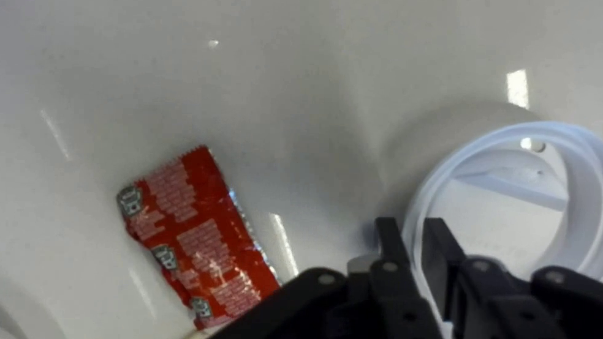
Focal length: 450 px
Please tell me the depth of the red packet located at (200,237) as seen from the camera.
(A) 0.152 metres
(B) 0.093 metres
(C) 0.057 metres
A
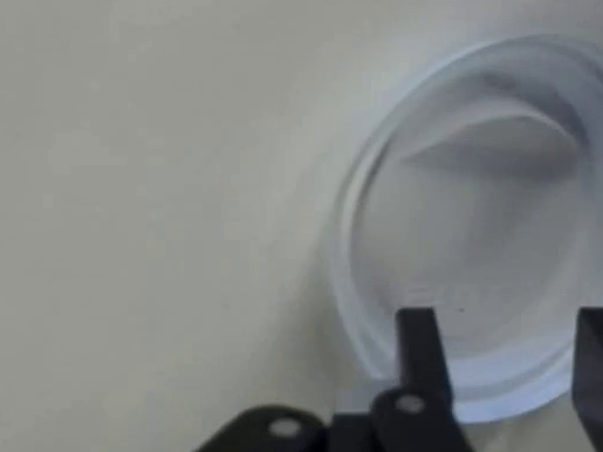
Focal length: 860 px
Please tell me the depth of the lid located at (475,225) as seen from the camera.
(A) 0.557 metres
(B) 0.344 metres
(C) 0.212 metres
C
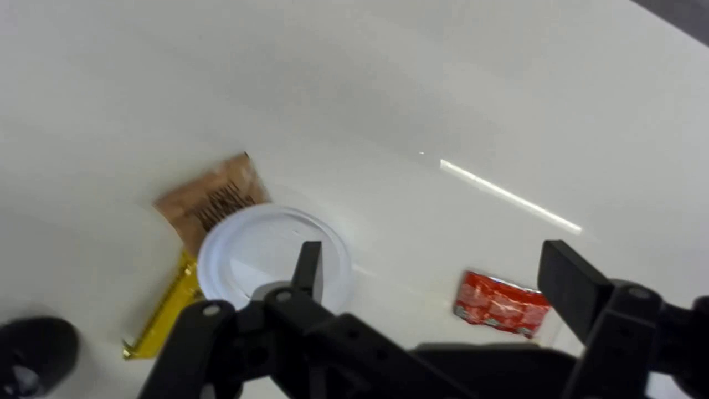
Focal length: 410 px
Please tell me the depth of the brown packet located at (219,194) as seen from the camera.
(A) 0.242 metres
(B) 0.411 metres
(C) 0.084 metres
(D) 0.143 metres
A
